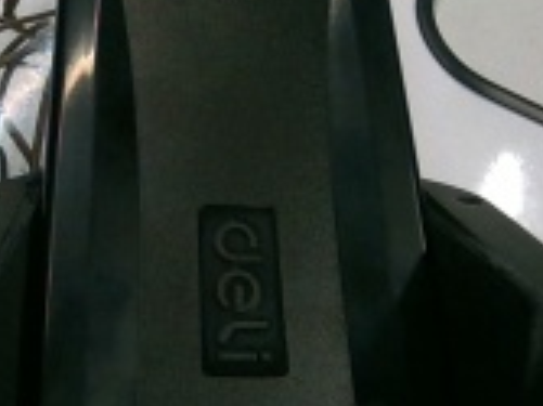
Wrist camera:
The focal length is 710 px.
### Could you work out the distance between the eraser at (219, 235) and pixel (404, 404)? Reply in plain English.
Close to 1.0 in.

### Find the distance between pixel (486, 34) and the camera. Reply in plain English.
The camera is 6.1 in from pixel (486, 34).

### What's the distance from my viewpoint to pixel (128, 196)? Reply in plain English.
Depth: 3.1 in.

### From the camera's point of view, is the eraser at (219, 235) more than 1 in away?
yes

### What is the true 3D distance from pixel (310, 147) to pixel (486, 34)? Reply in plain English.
3.3 in

